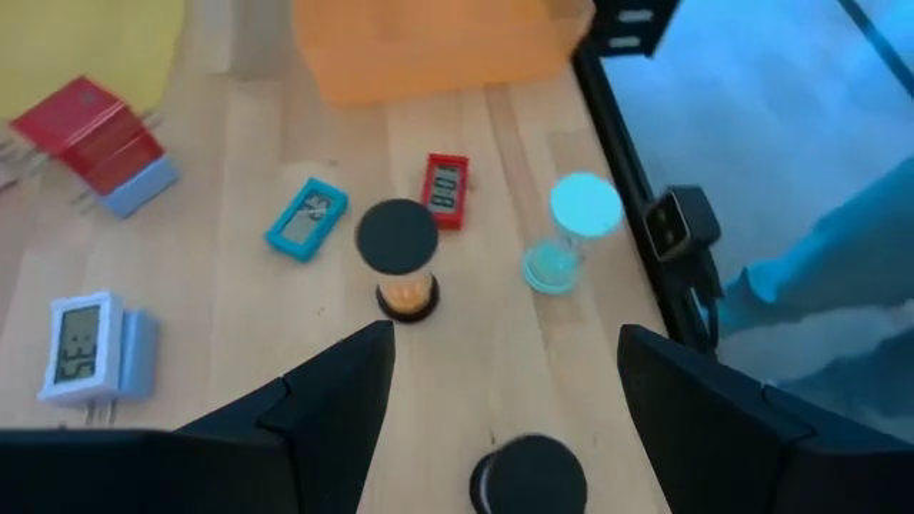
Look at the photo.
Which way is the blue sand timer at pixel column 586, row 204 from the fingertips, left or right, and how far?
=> right: 6.4 centimeters
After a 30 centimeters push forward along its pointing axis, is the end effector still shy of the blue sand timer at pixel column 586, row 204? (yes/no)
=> no
